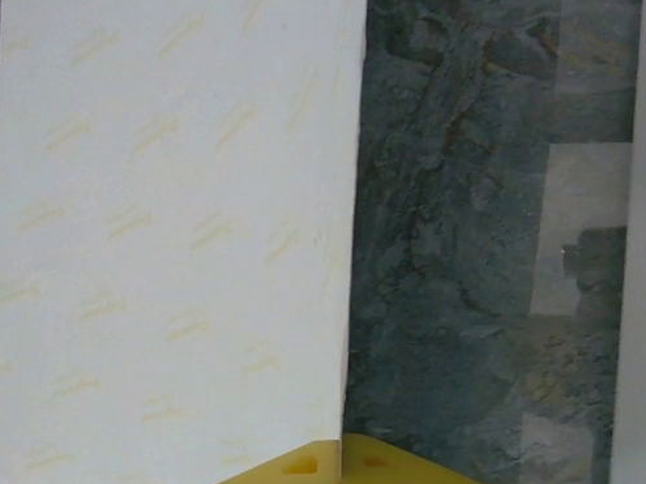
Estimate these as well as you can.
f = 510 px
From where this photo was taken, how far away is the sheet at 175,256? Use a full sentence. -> The sheet at 175,256 is at a depth of 24.0 centimetres.
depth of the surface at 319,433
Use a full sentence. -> The camera's distance to the surface at 319,433 comes out to 19.6 centimetres.
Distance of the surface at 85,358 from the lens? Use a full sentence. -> The camera is separated from the surface at 85,358 by 26.4 centimetres.
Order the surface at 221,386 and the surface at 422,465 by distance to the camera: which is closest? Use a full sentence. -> Checking the surface at 221,386 against the surface at 422,465, the one with less depth is the surface at 422,465.
